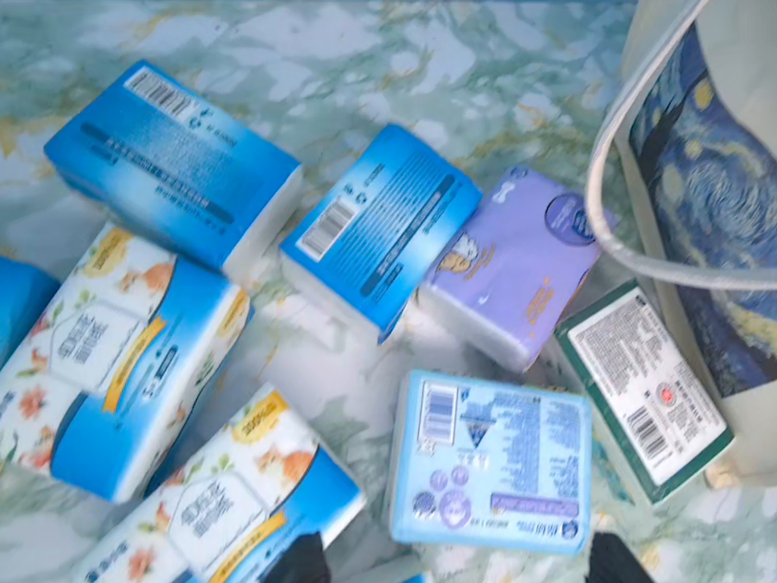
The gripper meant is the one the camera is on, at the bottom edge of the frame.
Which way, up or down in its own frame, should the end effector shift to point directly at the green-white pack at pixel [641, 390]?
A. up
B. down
B.

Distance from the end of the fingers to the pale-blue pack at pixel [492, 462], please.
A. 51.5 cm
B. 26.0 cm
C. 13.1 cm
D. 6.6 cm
B.

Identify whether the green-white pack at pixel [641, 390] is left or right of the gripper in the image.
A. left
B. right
B.

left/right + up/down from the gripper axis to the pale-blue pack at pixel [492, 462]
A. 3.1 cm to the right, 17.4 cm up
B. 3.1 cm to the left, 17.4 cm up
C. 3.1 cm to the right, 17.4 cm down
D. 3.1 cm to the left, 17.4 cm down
C.

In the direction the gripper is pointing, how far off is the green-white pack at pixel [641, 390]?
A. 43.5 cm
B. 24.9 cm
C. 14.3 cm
B.

